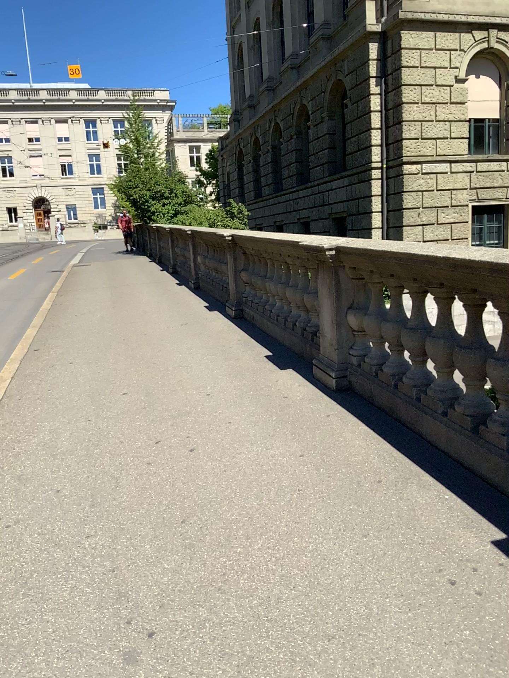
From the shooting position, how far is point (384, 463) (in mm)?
2924

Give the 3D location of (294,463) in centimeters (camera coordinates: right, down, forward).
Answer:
(21, 68, 304)

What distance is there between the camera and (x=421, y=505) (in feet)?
8.23

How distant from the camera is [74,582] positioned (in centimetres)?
219

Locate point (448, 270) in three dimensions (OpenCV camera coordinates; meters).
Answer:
(0.90, -0.31, 2.64)

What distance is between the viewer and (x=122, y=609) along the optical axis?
2.02 meters

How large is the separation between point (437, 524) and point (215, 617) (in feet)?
3.30

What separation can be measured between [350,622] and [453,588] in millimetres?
405

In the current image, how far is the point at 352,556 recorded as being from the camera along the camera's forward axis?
2203 millimetres

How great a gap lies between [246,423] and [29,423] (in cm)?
158

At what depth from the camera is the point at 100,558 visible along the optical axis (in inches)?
91.7

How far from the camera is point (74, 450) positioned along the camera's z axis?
3.47 meters

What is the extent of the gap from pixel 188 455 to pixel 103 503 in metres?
0.61

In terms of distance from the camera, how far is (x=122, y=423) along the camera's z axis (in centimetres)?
383

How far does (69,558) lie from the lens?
235cm

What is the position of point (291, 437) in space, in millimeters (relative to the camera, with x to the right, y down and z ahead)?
(216, 600, 3387)

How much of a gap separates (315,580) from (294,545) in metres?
0.24
